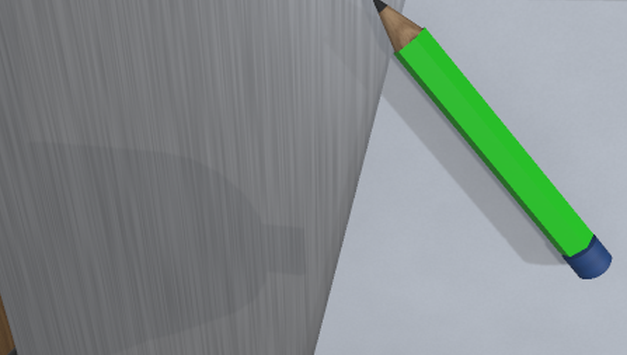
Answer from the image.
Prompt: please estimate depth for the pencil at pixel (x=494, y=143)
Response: around 16.9 centimetres

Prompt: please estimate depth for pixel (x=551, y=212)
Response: around 17.3 centimetres

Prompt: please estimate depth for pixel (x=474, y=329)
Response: around 20.5 centimetres

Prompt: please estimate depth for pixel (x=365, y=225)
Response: around 19.9 centimetres

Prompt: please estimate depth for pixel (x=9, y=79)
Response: around 20.9 centimetres

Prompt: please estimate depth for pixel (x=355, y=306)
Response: around 21.2 centimetres

